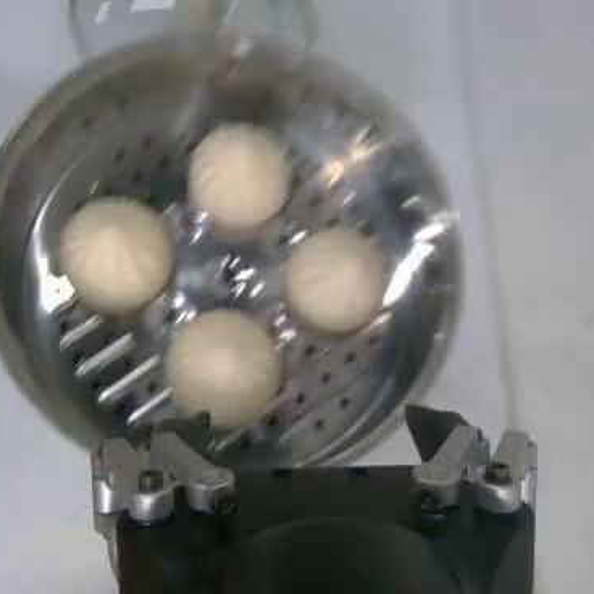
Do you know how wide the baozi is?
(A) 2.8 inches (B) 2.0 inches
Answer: A
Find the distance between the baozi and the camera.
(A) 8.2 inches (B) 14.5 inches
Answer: B
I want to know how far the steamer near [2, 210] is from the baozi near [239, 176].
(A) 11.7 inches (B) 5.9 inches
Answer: B
